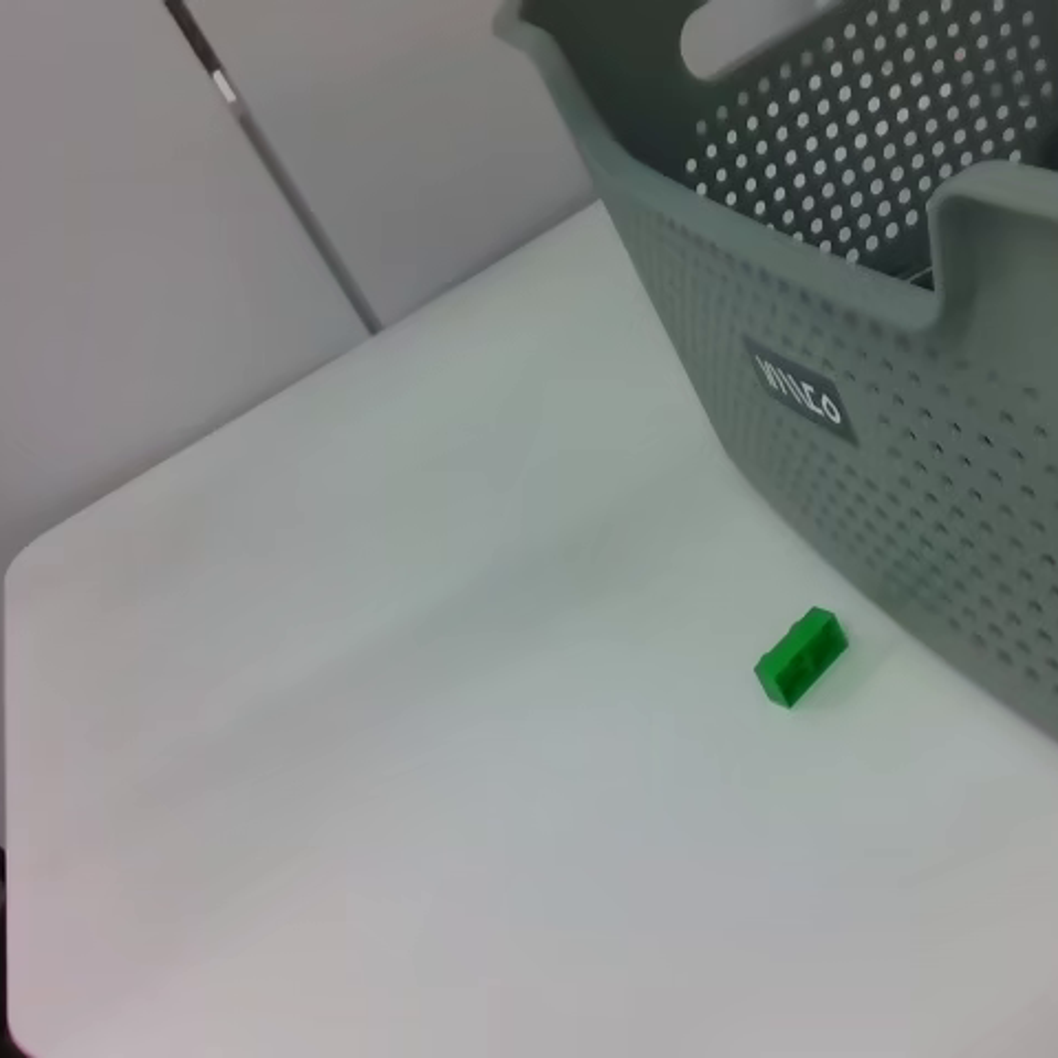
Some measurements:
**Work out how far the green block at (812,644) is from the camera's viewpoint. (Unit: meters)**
About 0.428 m

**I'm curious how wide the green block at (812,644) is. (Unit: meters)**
About 0.018 m

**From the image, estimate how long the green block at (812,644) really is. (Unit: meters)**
About 0.032 m

